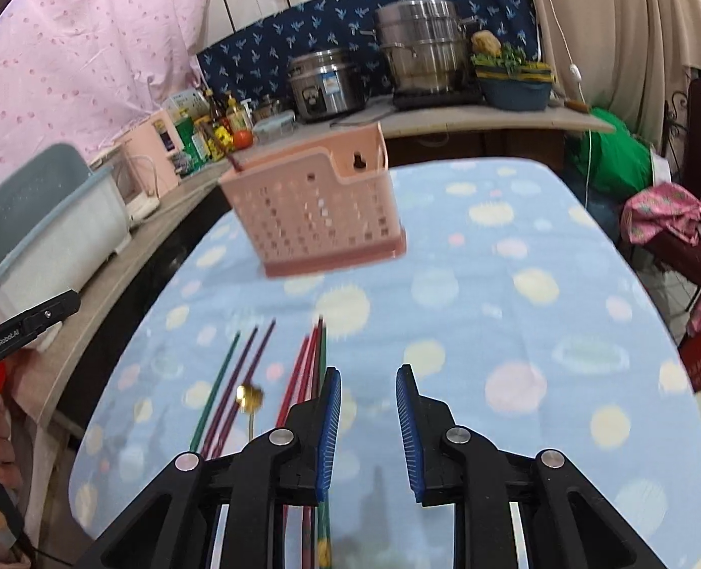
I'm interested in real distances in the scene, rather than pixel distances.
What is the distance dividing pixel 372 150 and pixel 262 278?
0.703 ft

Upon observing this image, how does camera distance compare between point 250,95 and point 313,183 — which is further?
point 250,95

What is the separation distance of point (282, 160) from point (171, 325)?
0.28m

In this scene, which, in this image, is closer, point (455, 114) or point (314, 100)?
point (455, 114)

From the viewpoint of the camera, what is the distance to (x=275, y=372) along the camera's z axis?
28.2 centimetres

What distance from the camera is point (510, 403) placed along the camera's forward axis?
19.3 cm

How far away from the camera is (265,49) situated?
1.01 m

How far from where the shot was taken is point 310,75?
33.85 inches

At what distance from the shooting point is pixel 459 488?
0.06 metres

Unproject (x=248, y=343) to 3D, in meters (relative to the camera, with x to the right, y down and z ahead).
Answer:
(-0.110, 0.062, 0.319)

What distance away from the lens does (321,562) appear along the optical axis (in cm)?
14.2

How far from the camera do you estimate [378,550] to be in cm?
14.4

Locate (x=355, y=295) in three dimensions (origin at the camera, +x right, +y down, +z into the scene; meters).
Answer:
(0.005, 0.012, 0.325)

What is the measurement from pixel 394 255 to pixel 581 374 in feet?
0.77

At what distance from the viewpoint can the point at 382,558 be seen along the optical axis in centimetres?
13.9

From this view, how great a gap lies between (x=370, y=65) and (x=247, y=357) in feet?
4.06

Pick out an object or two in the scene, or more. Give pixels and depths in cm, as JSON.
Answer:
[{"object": "small gold spoon", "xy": [250, 398], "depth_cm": 25.5}]

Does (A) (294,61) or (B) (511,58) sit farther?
(A) (294,61)
